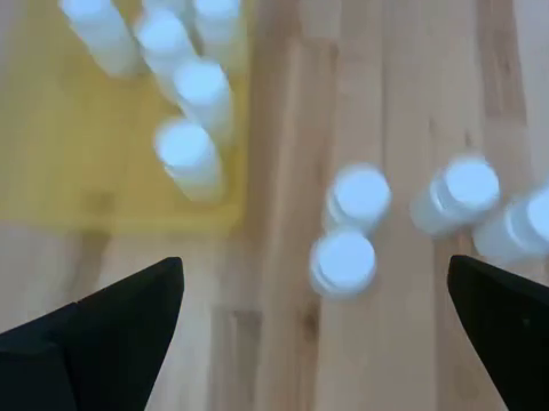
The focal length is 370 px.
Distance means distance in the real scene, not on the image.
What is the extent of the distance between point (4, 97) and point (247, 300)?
0.961 ft

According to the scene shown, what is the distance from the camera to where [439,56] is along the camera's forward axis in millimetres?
355

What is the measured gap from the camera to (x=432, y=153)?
322mm

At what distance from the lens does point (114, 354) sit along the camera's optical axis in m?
0.07

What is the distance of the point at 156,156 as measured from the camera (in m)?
0.33

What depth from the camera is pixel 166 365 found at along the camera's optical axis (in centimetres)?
27.4

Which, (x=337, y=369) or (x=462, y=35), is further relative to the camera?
(x=462, y=35)

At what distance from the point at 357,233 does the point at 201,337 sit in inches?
5.64

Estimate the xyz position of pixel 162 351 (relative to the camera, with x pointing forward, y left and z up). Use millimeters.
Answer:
(94, 28, -37)

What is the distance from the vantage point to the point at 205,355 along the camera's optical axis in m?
0.28

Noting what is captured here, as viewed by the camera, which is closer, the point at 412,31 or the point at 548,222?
the point at 548,222

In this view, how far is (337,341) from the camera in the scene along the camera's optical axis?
0.908 feet

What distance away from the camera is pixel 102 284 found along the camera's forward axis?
0.29 metres

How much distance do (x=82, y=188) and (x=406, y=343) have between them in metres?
0.29

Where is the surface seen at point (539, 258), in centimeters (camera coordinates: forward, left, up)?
(29.2, -21.6, -4.3)

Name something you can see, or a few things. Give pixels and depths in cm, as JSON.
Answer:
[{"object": "loose bottles", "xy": [343, 262], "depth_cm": 22.4}]

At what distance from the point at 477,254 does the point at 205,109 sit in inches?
9.52

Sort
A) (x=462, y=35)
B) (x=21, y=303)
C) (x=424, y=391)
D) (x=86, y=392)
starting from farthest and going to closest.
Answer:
(x=462, y=35) → (x=21, y=303) → (x=424, y=391) → (x=86, y=392)
